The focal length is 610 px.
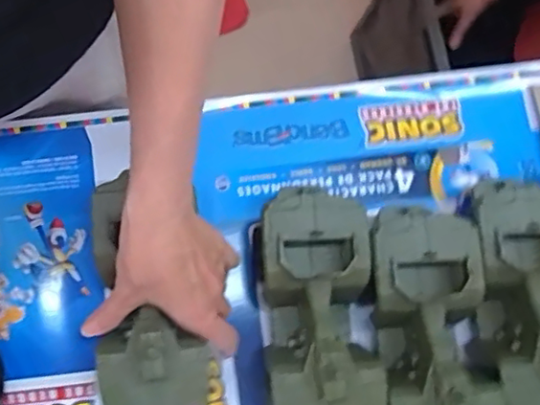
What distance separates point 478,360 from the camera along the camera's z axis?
51.1 cm

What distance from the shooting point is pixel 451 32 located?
1.10 metres

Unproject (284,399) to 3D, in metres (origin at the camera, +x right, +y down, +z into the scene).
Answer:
(0.008, 0.137, 0.431)

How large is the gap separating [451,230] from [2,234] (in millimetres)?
353

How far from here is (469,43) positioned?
1.10 m

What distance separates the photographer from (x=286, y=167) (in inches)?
21.19

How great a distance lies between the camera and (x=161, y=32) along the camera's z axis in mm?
334

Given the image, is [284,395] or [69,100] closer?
[284,395]

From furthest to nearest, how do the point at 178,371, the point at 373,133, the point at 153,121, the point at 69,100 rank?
the point at 373,133 → the point at 69,100 → the point at 178,371 → the point at 153,121

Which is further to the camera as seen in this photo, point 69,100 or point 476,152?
point 476,152

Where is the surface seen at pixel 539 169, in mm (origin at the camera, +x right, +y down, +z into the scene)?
(226, -28, 571)

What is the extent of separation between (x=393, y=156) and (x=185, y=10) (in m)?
0.28

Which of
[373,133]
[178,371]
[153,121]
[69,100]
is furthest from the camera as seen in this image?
[373,133]

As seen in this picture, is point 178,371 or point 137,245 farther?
point 178,371

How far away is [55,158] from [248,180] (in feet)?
0.55

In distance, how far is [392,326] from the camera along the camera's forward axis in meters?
0.50

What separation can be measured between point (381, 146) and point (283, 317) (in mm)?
175

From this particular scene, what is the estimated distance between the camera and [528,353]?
478 millimetres

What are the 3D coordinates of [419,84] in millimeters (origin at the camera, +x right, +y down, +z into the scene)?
(128, -104, 573)

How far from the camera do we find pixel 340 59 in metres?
1.31

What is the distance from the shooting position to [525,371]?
0.47 meters

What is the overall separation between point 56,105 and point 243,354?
26.1cm

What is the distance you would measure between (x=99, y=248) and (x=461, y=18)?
0.87m
